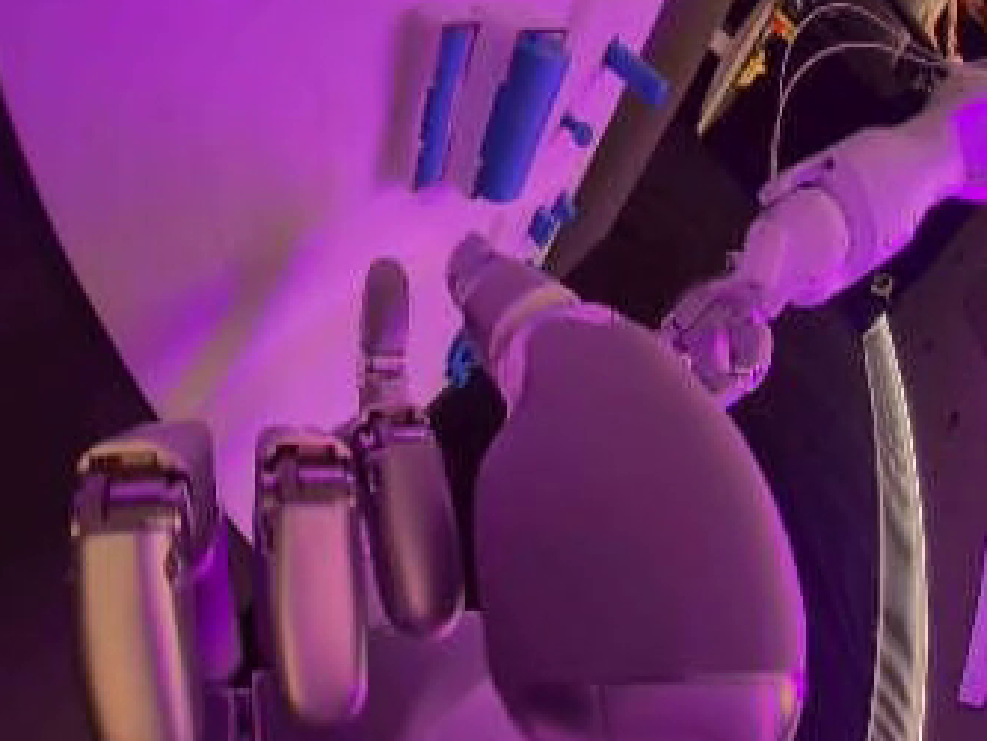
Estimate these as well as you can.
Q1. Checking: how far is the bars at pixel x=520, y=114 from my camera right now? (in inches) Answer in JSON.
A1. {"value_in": 5.6}

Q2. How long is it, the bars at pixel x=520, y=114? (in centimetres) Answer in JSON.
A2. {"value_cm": 6.5}

